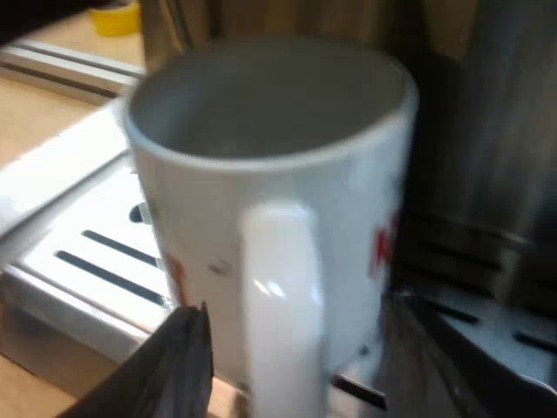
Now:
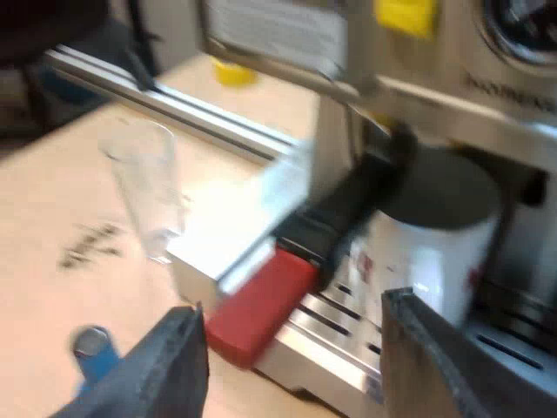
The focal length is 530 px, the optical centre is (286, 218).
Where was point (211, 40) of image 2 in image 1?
out of view
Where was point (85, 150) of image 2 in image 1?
out of view
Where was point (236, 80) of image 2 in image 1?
[114, 27]
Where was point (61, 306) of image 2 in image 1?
out of view
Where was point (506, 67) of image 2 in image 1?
out of view
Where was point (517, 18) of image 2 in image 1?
out of view
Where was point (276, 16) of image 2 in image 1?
out of view
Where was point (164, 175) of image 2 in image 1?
out of view
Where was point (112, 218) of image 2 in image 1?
out of view
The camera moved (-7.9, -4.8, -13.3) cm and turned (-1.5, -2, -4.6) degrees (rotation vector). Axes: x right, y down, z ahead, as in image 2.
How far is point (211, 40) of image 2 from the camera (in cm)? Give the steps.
Match in image 1: out of view, so can't triangulate
Depth ≈ 25.5 cm
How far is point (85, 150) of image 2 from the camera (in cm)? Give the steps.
Match in image 1: out of view, so can't triangulate
Depth ≈ 59.2 cm
